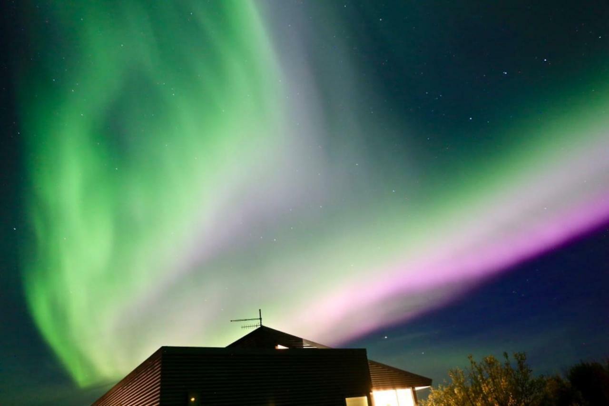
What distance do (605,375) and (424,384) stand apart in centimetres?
1635

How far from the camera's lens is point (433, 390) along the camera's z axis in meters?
18.5

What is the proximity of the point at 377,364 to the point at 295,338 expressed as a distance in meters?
5.44

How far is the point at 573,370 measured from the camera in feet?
98.0

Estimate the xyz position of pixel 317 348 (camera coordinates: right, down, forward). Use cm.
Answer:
(61, 682, 1731)

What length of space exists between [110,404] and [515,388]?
20.5 m

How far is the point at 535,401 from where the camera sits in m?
15.3

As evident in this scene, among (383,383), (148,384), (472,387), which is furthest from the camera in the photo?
(383,383)

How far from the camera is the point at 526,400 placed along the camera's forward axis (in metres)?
15.4

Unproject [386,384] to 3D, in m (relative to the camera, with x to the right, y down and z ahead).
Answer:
(4.62, 10.24, 20.83)

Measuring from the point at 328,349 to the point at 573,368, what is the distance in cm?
2503

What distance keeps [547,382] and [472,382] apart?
2.97 metres

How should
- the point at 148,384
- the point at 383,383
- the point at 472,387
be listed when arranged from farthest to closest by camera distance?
the point at 383,383 → the point at 472,387 → the point at 148,384

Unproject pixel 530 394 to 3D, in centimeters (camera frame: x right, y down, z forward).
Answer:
(943, 801, 1545)

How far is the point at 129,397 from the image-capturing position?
16594 mm

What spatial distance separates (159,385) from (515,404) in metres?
14.3

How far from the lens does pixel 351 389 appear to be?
17.5m

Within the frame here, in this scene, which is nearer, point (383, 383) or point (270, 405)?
point (270, 405)

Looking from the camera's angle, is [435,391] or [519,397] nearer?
[519,397]

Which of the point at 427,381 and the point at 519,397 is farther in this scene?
the point at 427,381

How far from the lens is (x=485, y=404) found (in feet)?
52.1

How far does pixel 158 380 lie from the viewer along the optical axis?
13.2m

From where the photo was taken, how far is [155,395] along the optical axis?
13211mm
